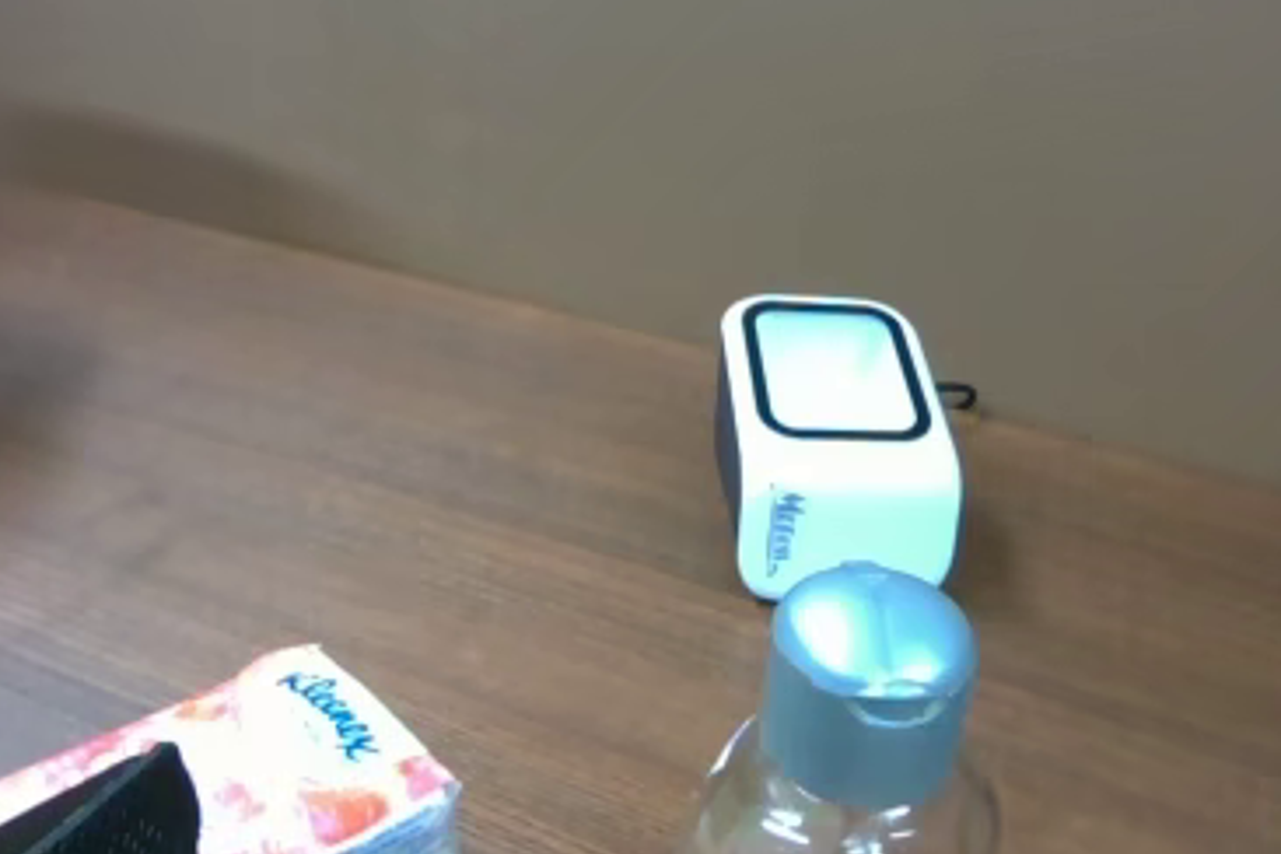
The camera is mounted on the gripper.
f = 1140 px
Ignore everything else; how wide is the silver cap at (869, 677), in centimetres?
3.0 centimetres

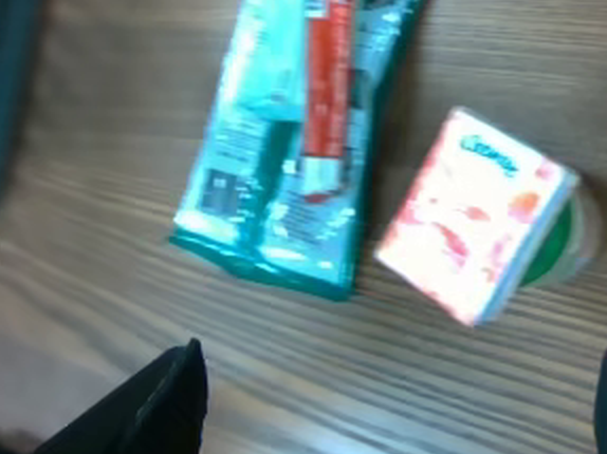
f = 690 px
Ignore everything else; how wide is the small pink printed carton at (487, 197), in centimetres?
5.6 centimetres

